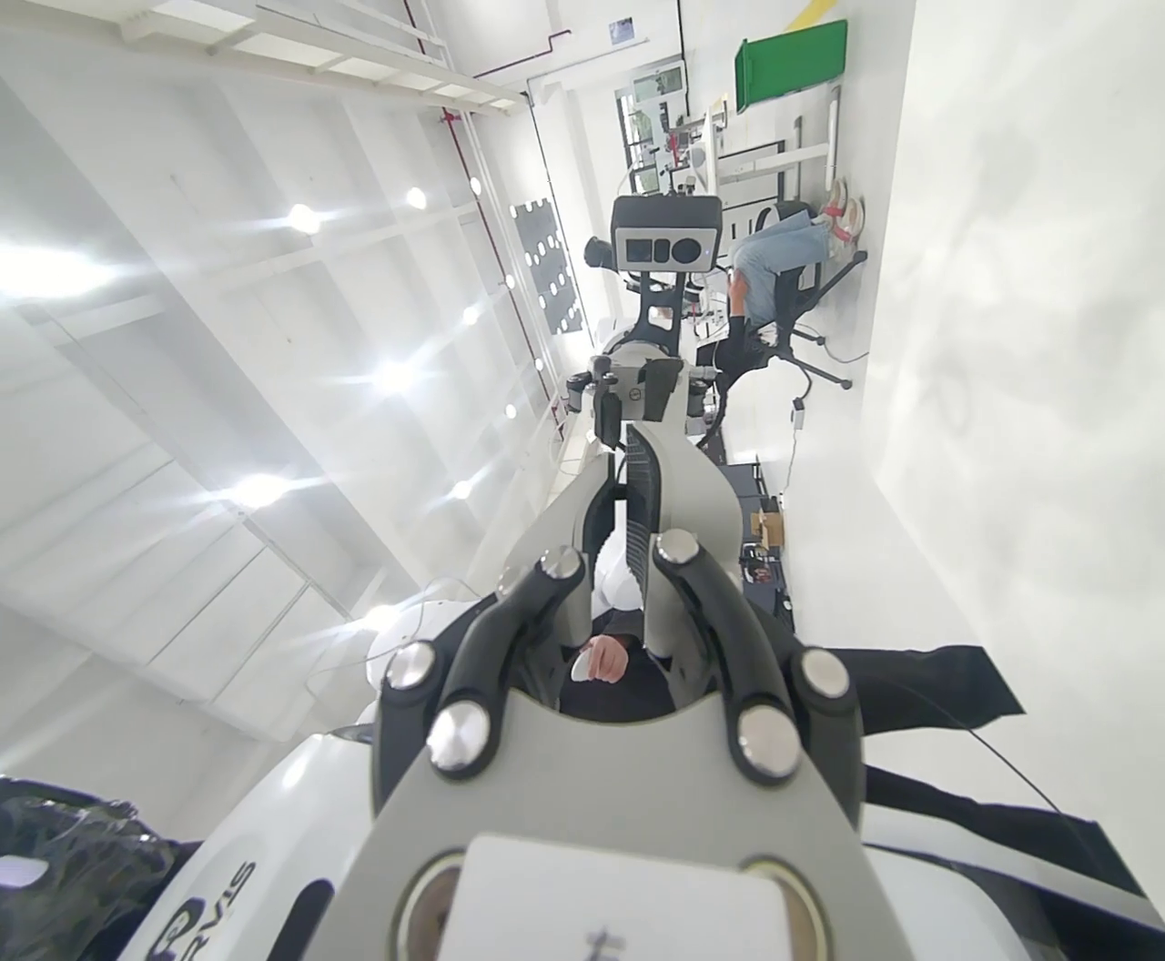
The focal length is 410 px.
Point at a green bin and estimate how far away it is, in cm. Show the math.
Location: (783, 65)
Edges: (735, 77), (845, 54)
Span in pixels = √((845 − 735)² + (77 − 54)²) = 112 px
Actual span ≈ 48.8 cm
Depth = focal length × actual span ÷ span in pixels = 410 × 48.8 ÷ 112 = 178.6 cm
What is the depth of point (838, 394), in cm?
251.2
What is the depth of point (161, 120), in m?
2.994
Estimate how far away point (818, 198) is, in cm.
228.8
